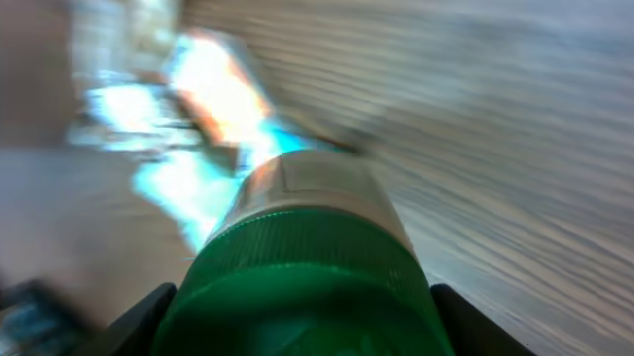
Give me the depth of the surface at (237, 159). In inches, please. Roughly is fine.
11
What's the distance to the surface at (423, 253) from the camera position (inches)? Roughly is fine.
10
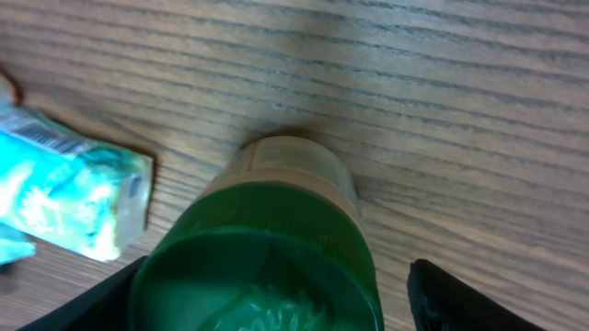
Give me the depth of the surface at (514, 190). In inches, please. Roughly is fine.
6
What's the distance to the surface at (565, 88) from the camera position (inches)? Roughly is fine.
5
